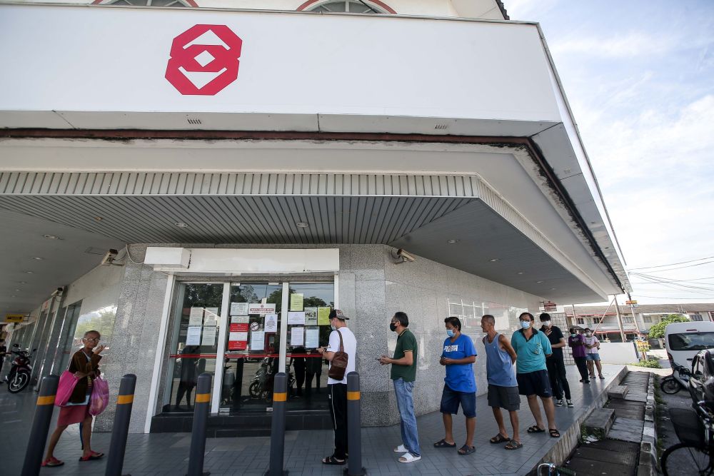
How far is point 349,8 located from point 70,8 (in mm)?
4119

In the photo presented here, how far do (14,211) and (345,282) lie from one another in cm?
519

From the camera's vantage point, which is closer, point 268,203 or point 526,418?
point 268,203

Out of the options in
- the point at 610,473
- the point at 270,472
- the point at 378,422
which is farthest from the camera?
the point at 378,422

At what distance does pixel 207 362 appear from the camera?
6.04 m

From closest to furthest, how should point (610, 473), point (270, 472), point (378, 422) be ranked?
point (270, 472)
point (610, 473)
point (378, 422)

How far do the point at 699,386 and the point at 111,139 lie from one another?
818 cm

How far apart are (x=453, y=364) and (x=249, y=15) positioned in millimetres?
5030

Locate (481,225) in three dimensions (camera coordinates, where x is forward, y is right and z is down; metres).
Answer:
(5.49, 2.09, -0.22)

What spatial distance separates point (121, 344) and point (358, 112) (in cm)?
573

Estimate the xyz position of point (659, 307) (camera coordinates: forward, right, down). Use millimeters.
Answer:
(51156, 47193, 10921)

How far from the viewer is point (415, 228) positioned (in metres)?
5.62

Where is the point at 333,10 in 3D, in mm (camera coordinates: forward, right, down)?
(5938, -433, -4126)

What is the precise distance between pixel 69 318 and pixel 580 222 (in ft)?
51.6

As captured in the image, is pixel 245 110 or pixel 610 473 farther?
pixel 610 473

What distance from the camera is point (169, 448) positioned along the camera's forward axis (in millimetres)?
4711

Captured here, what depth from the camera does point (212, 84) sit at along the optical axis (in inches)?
142

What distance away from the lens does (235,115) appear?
139 inches

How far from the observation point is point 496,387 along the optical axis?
14.9ft

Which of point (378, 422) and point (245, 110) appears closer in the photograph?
point (245, 110)

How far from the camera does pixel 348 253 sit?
6387 mm

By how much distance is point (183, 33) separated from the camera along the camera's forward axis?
3.83 m

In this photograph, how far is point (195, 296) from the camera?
20.9 feet
